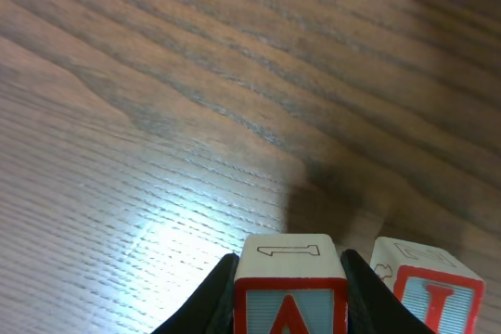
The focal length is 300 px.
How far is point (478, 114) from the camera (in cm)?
12.5
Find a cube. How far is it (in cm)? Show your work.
Pixel: (291, 286)
Endpoints: (235, 283), (346, 283)
Span in pixels = 346 - 235 = 111 px
Real span ≈ 2.8 cm
Depth = focal length × real span / span in pixels = 300 × 2.8 / 111 = 7.6 cm
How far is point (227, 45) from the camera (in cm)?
12.8
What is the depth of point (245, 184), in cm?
13.2
